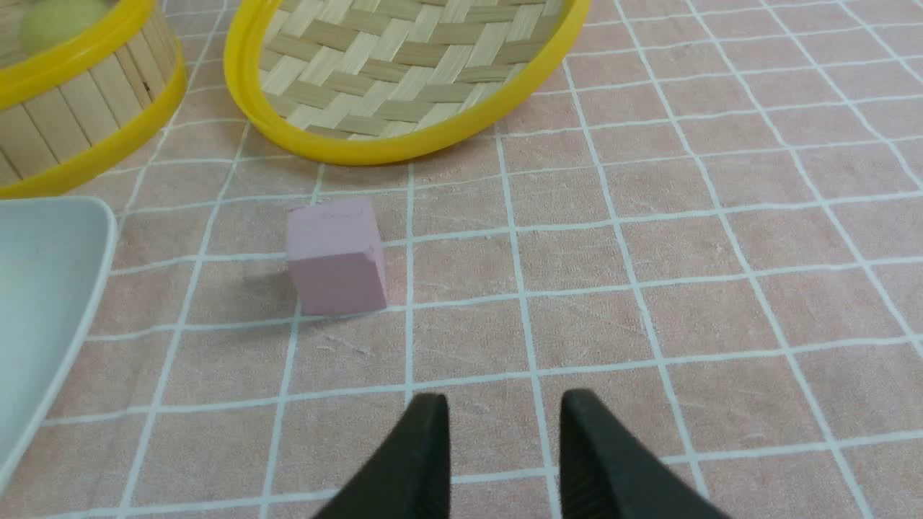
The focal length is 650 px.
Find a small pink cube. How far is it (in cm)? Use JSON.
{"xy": [334, 254], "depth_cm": 25.6}
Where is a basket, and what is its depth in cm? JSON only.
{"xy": [370, 80], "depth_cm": 39.2}
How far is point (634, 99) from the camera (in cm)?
37.5
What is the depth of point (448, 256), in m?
0.30
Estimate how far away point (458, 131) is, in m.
0.33
